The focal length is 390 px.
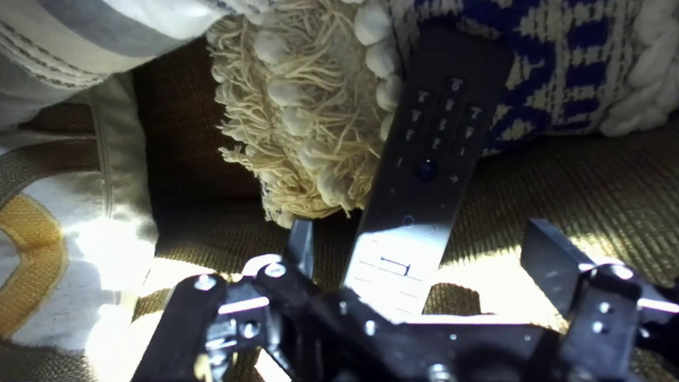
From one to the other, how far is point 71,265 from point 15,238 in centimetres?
2.9

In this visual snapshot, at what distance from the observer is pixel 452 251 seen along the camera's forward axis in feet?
0.731

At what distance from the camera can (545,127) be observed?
0.220 metres

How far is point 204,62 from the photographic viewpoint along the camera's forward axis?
1.050 ft

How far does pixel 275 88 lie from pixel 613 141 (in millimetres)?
187

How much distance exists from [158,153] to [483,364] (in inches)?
13.50

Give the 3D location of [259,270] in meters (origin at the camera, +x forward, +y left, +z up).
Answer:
(0.115, 0.024, -0.023)

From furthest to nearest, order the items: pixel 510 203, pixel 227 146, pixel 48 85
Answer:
pixel 227 146
pixel 510 203
pixel 48 85

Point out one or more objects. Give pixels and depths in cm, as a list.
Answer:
- black remote controller [421, 185]: 18.8 cm
- fringed pillow [572, 69]: 19.4 cm

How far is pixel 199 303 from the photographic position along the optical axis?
0.099 meters

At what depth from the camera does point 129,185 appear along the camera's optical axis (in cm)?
25.5

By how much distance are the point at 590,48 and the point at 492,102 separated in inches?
2.29

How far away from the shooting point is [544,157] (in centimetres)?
23.0

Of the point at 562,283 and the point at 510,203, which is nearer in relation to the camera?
the point at 562,283

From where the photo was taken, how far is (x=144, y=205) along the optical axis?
0.270 m

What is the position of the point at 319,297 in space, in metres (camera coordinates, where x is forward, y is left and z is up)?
(0.095, 0.006, -0.026)

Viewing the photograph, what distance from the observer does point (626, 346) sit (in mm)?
81

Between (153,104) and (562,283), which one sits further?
(153,104)
